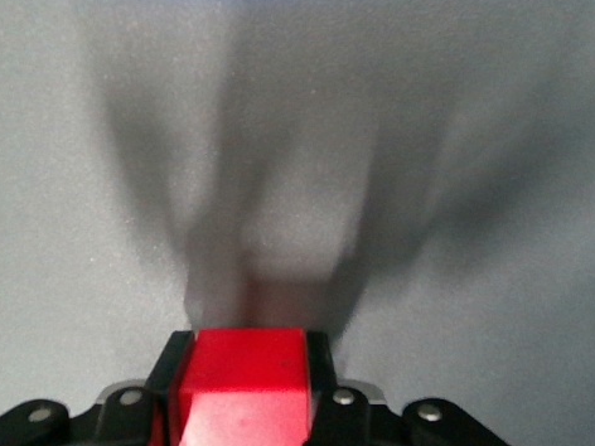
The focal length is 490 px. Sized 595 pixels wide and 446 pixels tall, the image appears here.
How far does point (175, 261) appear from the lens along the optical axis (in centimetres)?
14.8

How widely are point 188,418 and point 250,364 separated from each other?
21 mm

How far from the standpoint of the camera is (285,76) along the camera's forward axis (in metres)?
0.12

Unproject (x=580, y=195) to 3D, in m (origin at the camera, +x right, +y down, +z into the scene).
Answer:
(0.077, -0.008, 0.137)

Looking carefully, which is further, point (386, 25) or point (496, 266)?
point (496, 266)

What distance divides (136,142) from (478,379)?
0.452 ft

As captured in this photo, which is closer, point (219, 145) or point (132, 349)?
point (219, 145)

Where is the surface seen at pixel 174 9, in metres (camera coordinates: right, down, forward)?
(-0.029, -0.050, 0.110)

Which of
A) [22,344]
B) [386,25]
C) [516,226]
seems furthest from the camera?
[22,344]

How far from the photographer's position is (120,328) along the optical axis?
0.16 m

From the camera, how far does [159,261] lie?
148 millimetres

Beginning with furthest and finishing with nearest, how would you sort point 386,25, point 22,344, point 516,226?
point 22,344, point 516,226, point 386,25

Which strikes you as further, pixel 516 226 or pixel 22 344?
pixel 22 344

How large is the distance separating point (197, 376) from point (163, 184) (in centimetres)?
5.3

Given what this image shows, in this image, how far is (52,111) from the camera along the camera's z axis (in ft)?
0.40

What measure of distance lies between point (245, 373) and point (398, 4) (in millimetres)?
100

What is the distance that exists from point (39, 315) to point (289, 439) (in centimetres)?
9.2

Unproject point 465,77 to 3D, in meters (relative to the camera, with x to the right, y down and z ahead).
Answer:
(0.041, -0.036, 0.120)

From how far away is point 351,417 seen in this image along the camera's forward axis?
11.1 centimetres

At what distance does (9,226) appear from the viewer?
0.462 feet

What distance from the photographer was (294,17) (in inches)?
4.39

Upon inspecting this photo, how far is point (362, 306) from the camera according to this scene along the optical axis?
157 mm

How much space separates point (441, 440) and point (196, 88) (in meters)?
0.10
